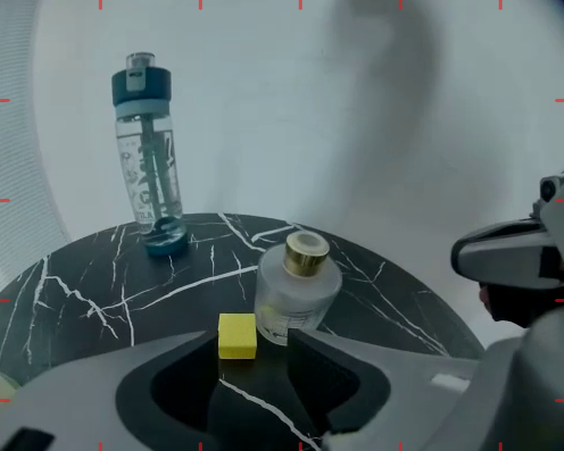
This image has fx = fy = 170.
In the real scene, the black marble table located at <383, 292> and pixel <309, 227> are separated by 182mm, point to point.
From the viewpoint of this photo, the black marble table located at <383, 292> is 220mm away.
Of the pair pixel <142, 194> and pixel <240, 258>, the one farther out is pixel <240, 258>.
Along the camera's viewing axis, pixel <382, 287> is 228mm out.
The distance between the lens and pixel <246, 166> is 436mm.
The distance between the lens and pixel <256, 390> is 100mm.
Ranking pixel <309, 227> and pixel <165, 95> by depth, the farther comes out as pixel <309, 227>.
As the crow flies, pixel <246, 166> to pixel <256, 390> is 448mm.
